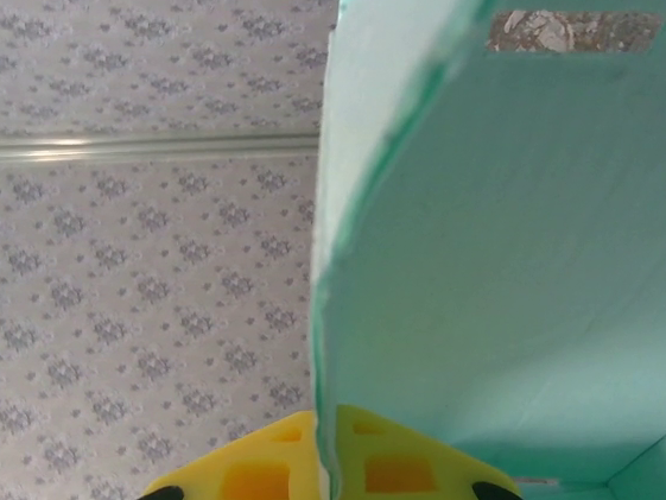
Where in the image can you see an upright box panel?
(533,246)

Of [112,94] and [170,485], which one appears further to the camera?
[112,94]

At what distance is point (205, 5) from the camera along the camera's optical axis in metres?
0.497

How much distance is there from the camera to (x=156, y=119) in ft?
2.329

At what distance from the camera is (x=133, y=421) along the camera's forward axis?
0.656m

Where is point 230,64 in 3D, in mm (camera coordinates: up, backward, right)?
(240, -600, -133)

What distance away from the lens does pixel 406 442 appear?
0.075 metres

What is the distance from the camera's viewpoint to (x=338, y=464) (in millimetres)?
69

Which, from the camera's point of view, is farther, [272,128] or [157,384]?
[272,128]

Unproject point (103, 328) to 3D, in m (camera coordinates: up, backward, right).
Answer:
(-0.118, -0.685, -0.345)

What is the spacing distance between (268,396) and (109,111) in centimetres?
48.4

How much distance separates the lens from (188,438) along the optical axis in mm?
660

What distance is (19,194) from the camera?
719mm

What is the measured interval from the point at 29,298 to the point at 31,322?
0.037 metres

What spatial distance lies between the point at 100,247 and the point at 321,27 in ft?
1.529

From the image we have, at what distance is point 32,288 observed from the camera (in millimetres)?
687

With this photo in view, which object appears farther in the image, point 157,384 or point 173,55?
point 157,384

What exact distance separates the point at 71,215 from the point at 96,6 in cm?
35.3
